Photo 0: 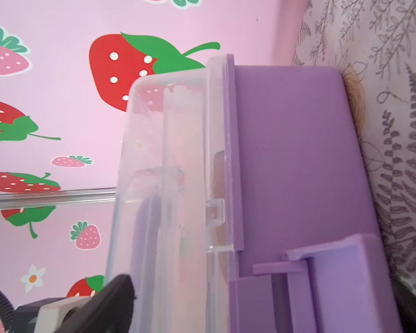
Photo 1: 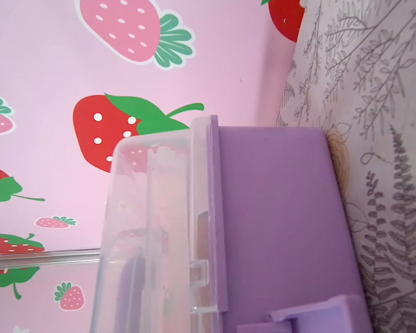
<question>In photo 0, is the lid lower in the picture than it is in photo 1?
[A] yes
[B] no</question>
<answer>[B] no</answer>
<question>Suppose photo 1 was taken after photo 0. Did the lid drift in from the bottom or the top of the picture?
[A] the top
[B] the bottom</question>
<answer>[A] the top</answer>
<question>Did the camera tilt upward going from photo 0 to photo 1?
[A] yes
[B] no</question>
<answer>[A] yes</answer>
